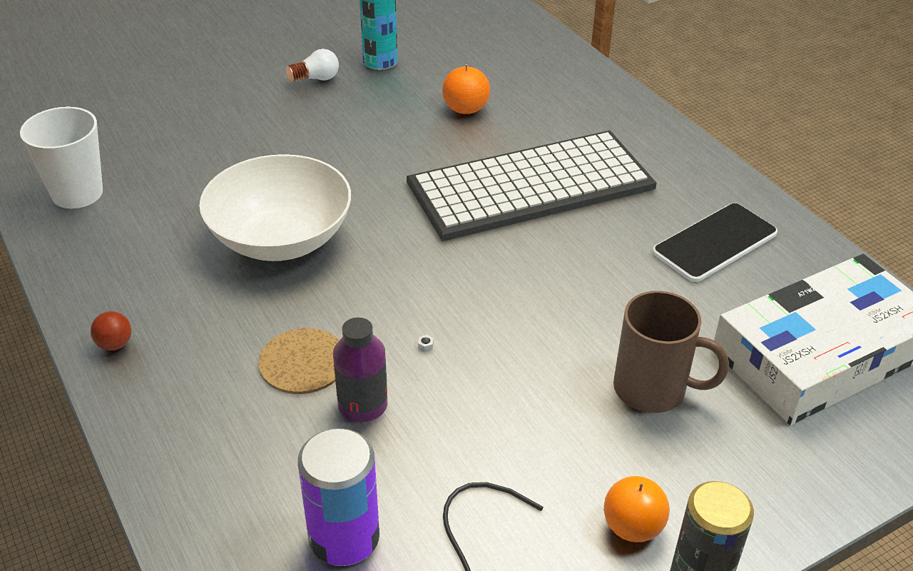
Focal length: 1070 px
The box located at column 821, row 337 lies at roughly 1.121 m from the camera.
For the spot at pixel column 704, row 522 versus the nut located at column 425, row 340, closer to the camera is the spot at pixel column 704, row 522.
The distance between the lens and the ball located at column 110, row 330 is 1.145 m.
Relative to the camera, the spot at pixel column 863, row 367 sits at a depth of 1.106 m.
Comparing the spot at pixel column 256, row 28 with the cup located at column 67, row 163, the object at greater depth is the spot at pixel column 256, row 28.
